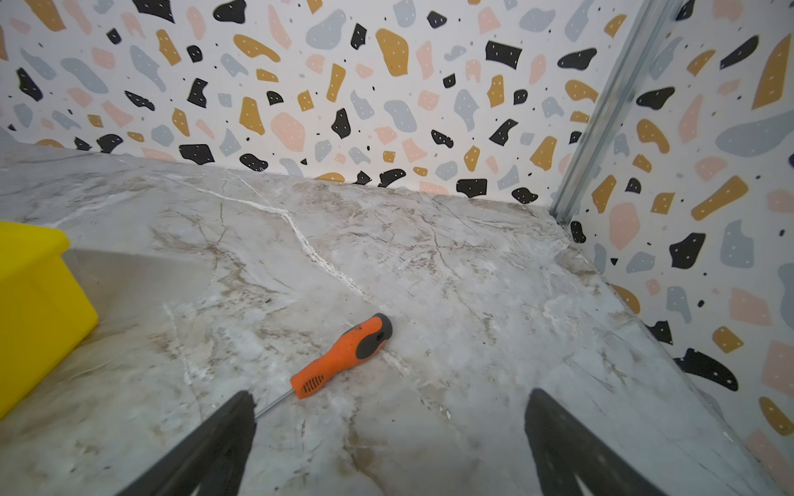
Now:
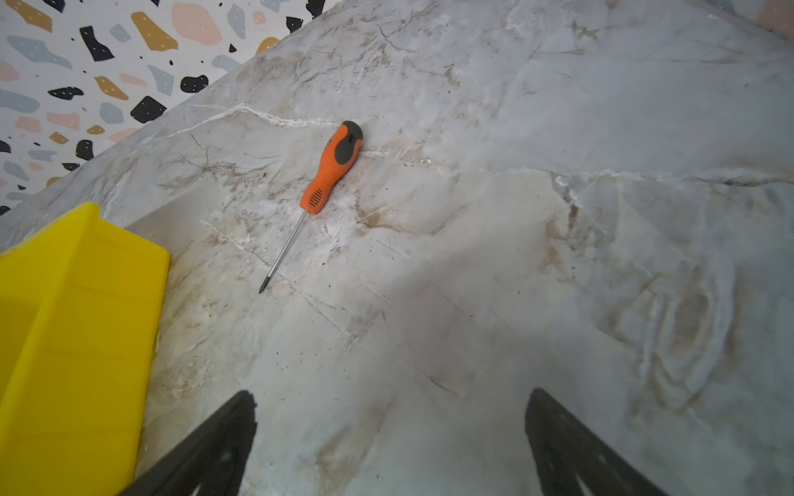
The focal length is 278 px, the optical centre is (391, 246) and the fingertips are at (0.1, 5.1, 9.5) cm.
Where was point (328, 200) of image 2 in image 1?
[322, 388]
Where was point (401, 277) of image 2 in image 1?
out of view
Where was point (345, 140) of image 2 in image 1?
[374, 335]
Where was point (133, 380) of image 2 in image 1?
out of view
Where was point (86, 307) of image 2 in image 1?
out of view
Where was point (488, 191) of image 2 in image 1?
out of view
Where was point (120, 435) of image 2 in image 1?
out of view
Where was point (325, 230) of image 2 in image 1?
[301, 430]
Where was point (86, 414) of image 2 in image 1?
out of view
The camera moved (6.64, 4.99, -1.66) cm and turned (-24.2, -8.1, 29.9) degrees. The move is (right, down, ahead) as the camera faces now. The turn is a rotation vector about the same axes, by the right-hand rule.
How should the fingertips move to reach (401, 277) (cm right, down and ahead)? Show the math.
Match in image 1: out of view, so can't triangulate
Depth: about 19.0 cm
Right of the camera: about 0.7 cm
Down from the camera: about 1.9 cm
Offset = (right, down, depth) - fingertips = (0.7, 1.9, 19.0) - (0.1, 5.1, 9.5) = (0.6, -3.2, 9.5) cm
Would the fingertips close on that exact spot? no
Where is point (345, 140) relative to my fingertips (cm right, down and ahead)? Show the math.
Match in image 1: (374, 335)
Lens distortion: small
Without the rotation = (374, 335) rotated by (24.2, 8.1, -29.9) degrees = (427, 206)
Shift in x = 427 - 345 = 82 px
Pixels from centre = 427 - 391 = 36 px
Depth = (focal length * move right - pixels from centre * move ahead) / shift = (278 * 6.64 - 36 * (-1.66)) / 82 = (1845.92 - (-59.76)) / 82 = 1905.68 / 82 = 23.2 cm
Right of the camera: about -3.9 cm
Down from the camera: about -8.3 cm
Offset = (right, down, depth) - fingertips = (-3.9, -8.3, 23.2) - (0.1, 5.1, 9.5) = (-4.0, -13.4, 13.7) cm
Would the fingertips close on that exact spot? no
